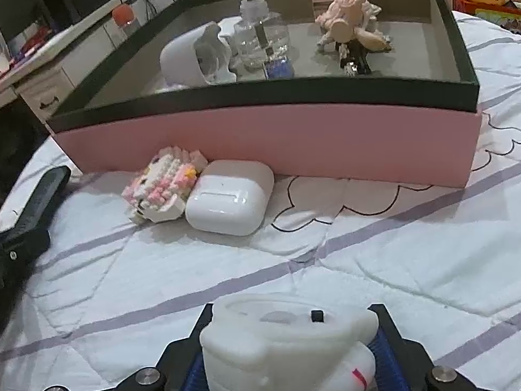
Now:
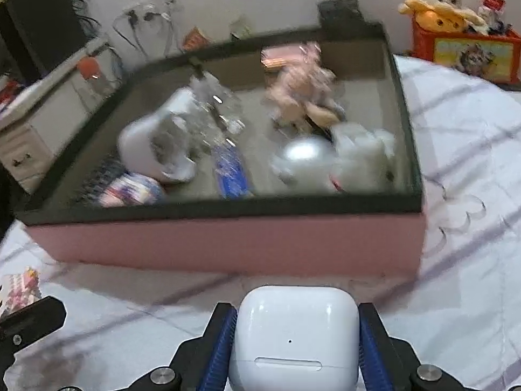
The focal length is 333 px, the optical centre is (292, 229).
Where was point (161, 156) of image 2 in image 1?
[203, 68]
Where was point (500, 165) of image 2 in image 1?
out of view
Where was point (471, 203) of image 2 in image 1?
[515, 133]
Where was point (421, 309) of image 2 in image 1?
[467, 220]
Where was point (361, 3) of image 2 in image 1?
out of view
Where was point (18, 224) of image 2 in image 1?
[44, 143]
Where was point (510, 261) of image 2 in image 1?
out of view
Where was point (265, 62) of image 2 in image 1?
out of view
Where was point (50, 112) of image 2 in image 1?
[81, 56]
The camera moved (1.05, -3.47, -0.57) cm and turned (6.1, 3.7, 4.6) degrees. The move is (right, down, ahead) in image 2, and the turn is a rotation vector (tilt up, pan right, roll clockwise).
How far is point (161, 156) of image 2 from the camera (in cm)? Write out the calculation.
Match in image 1: (203, 68)
Lens distortion: too large to triangulate
Depth by eye ≈ 23.1 cm
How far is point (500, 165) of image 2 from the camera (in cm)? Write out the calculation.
Match in image 1: out of view, so can't triangulate
Depth by eye ≈ 19.5 cm
